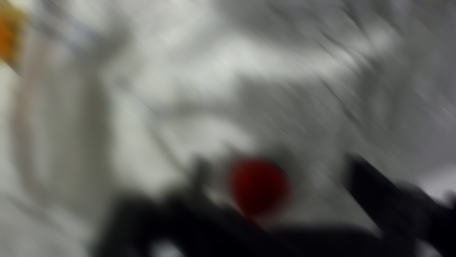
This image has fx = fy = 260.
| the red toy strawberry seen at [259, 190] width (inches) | 1.8 |
